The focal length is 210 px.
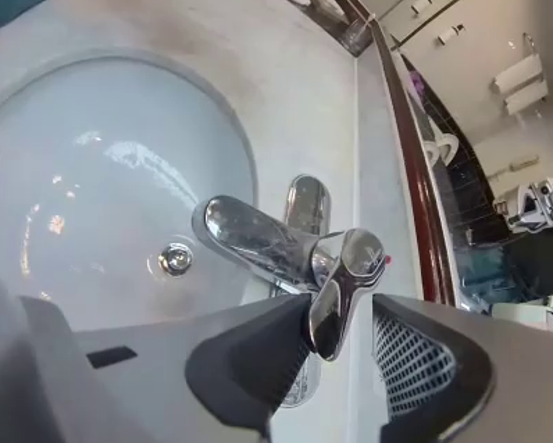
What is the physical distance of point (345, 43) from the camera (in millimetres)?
578

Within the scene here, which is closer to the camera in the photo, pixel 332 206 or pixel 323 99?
pixel 332 206

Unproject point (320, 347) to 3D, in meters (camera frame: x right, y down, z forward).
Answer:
(0.019, 0.066, 0.102)

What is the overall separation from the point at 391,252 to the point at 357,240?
116 mm

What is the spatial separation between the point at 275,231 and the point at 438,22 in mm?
1474

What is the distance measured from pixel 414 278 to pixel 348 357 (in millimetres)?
128

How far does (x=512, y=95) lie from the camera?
26.54 inches

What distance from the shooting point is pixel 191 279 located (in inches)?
13.47

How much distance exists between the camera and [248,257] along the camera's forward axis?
0.460 ft

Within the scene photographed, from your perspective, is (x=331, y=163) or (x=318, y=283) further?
(x=331, y=163)

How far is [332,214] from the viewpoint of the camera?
0.979ft

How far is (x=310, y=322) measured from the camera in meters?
0.105

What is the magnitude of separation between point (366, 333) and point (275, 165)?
0.245 meters

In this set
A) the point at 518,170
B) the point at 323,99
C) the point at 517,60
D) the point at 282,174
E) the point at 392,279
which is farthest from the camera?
the point at 518,170

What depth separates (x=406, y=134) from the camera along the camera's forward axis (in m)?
0.269

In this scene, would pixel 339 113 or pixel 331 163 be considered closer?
pixel 331 163

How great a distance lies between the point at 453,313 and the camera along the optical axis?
62 mm

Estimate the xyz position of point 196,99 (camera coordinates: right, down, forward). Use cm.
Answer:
(-12.5, -17.0, 28.1)

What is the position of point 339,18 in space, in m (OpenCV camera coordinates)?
(0.207, -0.866, 0.623)

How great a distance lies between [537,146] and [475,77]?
0.740 meters

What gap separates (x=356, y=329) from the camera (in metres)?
0.243

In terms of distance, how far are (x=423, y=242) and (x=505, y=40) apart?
5.226 ft

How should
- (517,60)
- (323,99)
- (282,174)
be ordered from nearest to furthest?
(282,174), (323,99), (517,60)
